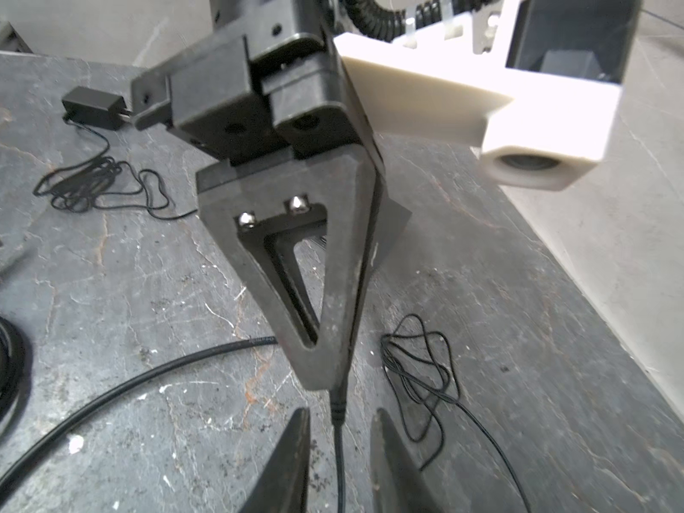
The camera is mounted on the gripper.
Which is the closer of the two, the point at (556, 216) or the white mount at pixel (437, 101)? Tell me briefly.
Going with the white mount at pixel (437, 101).
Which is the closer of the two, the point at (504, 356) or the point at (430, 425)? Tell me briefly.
Going with the point at (430, 425).
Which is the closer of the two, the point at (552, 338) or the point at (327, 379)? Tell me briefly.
Going with the point at (327, 379).
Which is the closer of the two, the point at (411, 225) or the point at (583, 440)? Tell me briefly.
Going with the point at (583, 440).
